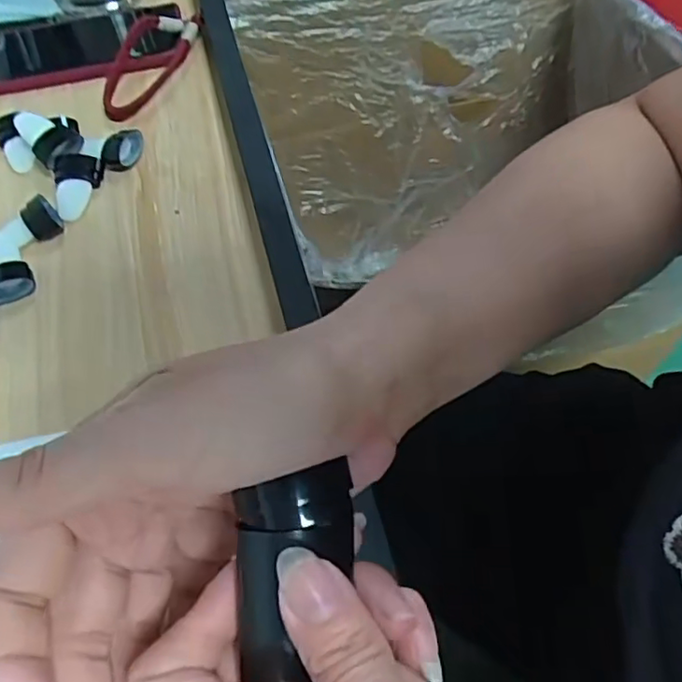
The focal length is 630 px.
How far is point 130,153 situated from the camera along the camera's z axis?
471mm

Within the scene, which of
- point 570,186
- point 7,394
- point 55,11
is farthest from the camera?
point 55,11

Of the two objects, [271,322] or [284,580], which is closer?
[284,580]

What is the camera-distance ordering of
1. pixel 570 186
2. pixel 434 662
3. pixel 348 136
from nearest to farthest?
pixel 434 662 < pixel 570 186 < pixel 348 136

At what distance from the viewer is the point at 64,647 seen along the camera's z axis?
0.179 metres

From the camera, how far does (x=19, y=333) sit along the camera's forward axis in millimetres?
395

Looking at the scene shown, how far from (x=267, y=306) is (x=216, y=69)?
23.3 centimetres

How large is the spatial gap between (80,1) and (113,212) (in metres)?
0.263

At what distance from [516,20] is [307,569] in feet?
2.447

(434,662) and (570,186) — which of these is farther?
(570,186)

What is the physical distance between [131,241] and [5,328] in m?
0.097

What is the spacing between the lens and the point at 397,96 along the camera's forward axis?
0.766m

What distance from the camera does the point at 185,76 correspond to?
531 millimetres

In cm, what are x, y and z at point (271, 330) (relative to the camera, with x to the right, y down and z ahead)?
(-4.2, -0.6, 37.9)

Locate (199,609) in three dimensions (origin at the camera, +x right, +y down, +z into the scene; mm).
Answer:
(-40, 76, 178)

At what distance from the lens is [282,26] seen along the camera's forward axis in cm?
69.3

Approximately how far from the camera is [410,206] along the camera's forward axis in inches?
37.08

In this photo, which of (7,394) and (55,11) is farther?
(55,11)

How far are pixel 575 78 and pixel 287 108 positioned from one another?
39.3cm

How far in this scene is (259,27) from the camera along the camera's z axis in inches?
27.09

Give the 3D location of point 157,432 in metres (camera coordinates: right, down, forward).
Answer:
(-0.046, 0.023, 0.156)

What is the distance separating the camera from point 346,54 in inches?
28.44

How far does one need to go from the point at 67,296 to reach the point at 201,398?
0.285m
